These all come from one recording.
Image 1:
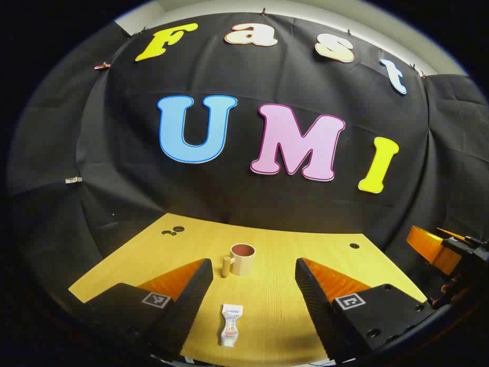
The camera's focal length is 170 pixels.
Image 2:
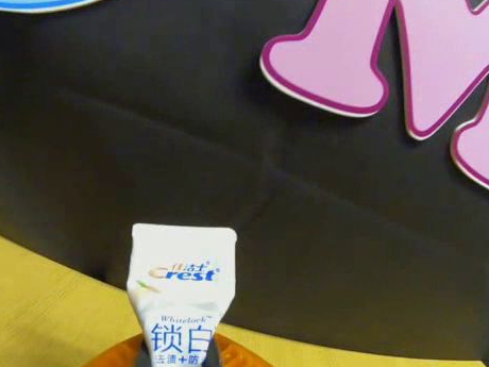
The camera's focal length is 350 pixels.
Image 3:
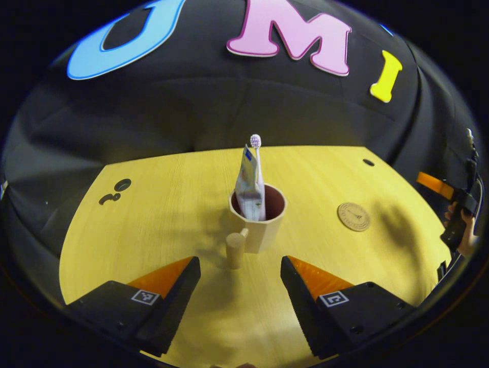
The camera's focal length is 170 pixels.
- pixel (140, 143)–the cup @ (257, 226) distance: 15.8 inches
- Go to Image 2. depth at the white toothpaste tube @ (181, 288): 5.1 inches
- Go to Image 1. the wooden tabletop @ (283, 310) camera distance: 11.9 inches
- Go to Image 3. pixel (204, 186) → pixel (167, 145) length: 7.4 inches
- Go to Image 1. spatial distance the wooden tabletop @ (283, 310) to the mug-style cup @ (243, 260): 7.7 inches
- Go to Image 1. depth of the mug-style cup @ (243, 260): 16.5 inches
